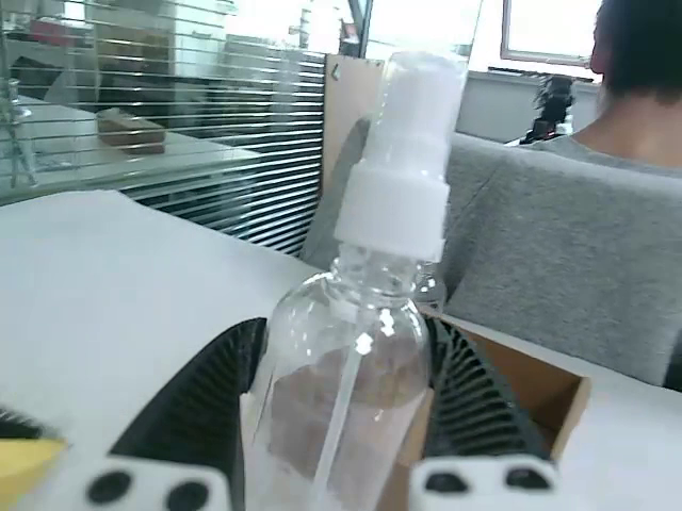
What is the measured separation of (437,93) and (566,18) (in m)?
2.798

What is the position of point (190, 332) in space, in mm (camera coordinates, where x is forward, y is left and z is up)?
(426, 142, -68)

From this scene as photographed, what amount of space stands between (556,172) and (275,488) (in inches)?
16.10

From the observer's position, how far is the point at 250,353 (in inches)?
4.50

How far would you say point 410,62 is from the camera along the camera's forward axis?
0.098 m

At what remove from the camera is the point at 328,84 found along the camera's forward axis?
115.2 centimetres

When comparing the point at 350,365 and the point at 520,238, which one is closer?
the point at 350,365

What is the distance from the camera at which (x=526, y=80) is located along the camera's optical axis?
2602mm

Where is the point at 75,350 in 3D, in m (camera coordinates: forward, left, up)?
(0.379, 0.217, -0.075)

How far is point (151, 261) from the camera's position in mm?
543

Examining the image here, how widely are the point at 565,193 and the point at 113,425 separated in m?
0.413

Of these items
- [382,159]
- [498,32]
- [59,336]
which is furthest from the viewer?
[498,32]

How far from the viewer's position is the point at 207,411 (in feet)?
0.306

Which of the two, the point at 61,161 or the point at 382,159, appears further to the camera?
the point at 61,161

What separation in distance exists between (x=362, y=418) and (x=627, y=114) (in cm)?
55.2

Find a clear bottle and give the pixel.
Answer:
(346, 405)

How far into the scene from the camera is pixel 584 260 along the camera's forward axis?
459mm

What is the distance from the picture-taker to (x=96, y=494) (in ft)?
0.220
